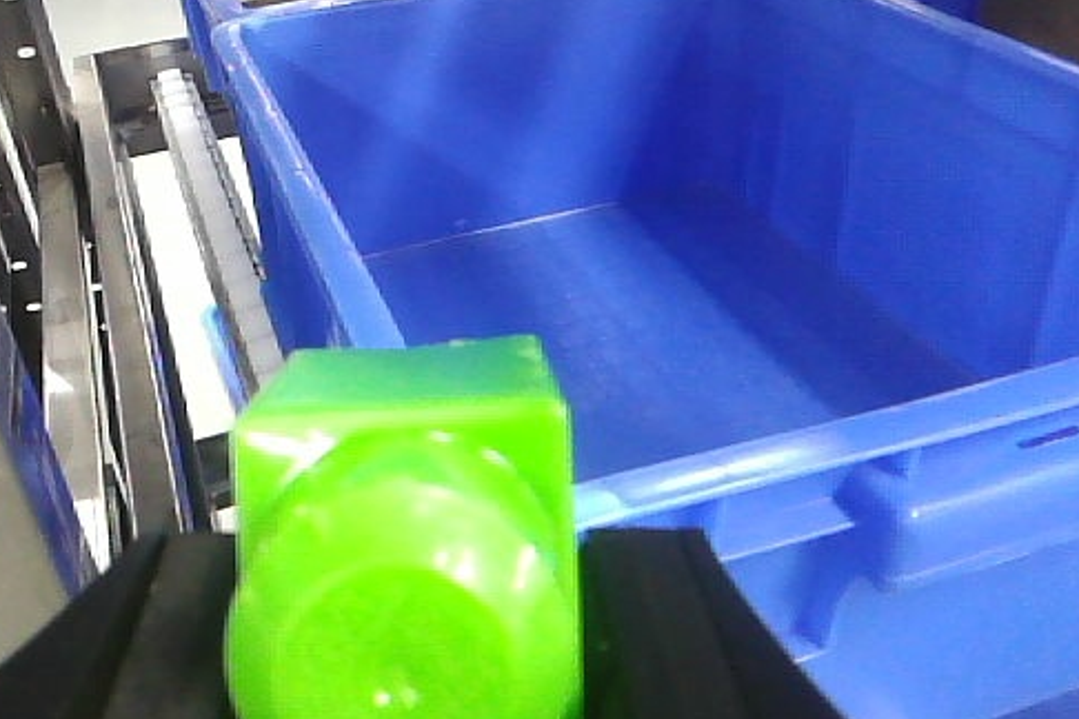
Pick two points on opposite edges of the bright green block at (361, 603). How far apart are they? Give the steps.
True size ≈ 2.9 cm
Edge pixels: (232, 603), (580, 603)
Size in pixels = 580 - 232 = 348 px
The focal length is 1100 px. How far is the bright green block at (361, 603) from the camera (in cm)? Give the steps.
Distance from the camera = focal length × true size / size in pixels = 1100 × 2.9 / 348 = 9.2 cm
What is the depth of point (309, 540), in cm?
8.7
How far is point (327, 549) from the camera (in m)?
0.086
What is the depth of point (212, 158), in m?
0.840
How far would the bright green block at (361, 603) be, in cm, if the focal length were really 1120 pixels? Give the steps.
Distance from the camera = focal length × true size / size in pixels = 1120 × 2.9 / 348 = 9.3 cm
